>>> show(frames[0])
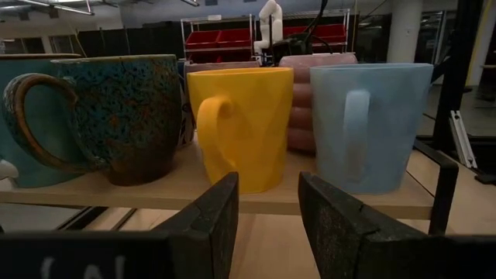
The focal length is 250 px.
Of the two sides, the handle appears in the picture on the right.
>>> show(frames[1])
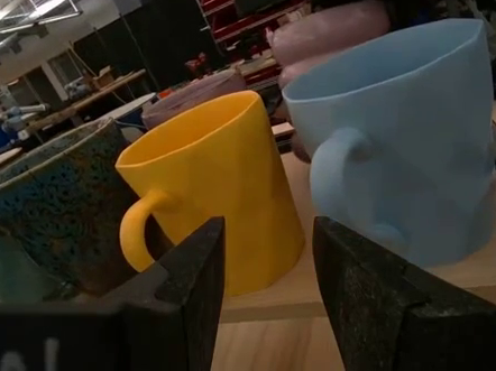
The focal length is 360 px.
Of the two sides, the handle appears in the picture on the left.
